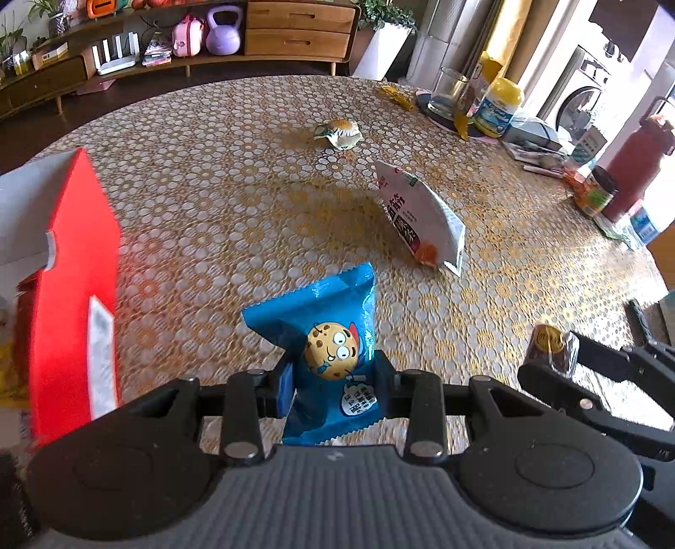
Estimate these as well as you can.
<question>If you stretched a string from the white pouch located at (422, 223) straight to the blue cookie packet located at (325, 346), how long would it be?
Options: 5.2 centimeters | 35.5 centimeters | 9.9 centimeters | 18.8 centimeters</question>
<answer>18.8 centimeters</answer>
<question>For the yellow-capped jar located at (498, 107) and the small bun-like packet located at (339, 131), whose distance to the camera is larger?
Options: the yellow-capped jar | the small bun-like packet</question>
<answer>the yellow-capped jar</answer>
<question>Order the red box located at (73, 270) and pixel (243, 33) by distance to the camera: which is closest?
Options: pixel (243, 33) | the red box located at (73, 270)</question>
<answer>the red box located at (73, 270)</answer>
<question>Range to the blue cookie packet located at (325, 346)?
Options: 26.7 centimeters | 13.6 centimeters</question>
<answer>13.6 centimeters</answer>
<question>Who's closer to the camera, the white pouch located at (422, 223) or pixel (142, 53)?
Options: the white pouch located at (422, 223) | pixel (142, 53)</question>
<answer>the white pouch located at (422, 223)</answer>
